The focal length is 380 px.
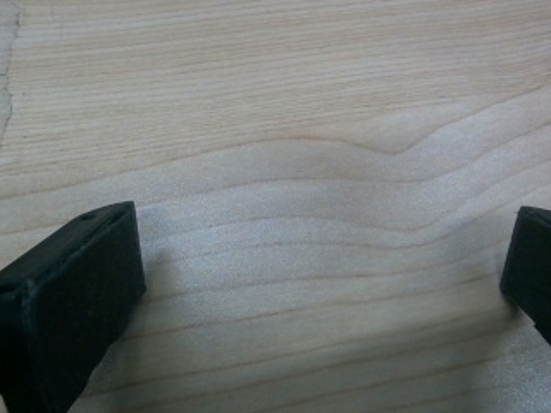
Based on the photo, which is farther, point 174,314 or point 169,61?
point 169,61

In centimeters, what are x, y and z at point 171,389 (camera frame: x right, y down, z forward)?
(-3.0, 5.3, 10.8)

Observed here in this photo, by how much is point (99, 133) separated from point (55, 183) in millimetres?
23

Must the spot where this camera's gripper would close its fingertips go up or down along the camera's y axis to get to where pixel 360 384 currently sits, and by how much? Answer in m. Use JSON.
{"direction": "down", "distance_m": 0.044}

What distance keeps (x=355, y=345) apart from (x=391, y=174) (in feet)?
0.196

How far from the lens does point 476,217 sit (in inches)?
5.00

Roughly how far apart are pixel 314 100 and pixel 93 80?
87mm

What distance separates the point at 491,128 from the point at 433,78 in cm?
3.0

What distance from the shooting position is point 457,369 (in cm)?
11.0

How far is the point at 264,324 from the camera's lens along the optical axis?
0.114 meters

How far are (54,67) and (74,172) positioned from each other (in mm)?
51

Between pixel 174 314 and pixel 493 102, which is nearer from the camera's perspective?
pixel 174 314

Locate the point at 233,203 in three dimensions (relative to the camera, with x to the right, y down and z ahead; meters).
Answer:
(-0.014, -0.001, 0.129)

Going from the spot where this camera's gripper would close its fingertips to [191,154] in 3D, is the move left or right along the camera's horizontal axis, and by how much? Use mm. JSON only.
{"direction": "left", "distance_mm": 43}

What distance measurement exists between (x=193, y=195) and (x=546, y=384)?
125 mm

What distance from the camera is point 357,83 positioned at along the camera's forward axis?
0.485 ft

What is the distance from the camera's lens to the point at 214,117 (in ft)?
0.466

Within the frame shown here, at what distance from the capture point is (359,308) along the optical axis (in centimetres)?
11.6

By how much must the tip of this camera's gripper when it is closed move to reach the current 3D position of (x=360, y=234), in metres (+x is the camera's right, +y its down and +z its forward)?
(0.015, 0.002, 0.011)

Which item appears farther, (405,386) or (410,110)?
(410,110)

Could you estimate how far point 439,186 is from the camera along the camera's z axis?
0.131 meters

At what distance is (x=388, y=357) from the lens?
0.362 feet

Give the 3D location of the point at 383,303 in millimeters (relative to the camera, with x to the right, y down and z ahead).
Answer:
(34, 31, 116)

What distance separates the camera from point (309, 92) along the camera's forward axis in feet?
0.481

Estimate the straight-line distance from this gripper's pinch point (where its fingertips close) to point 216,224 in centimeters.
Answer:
3.6
